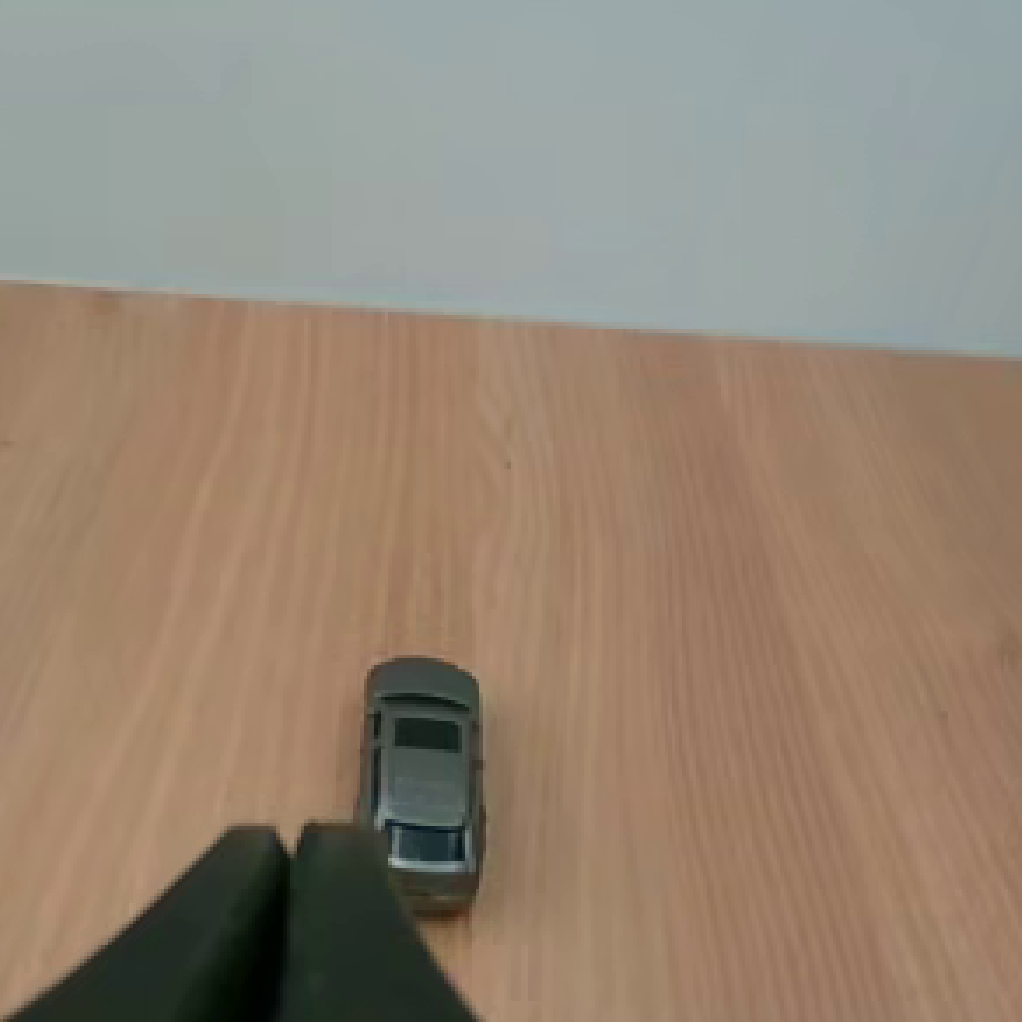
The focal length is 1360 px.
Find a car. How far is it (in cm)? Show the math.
Location: (425, 705)
Edges: (362, 784), (481, 784)
Apparent span = 481 - 362 = 119 px
Actual span ≈ 2.4 cm
Depth = focal length × actual span / apparent span = 1360 × 2.4 / 119 = 27.4 cm
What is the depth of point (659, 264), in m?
0.48
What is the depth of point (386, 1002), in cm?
8.3
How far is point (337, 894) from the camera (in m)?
0.10
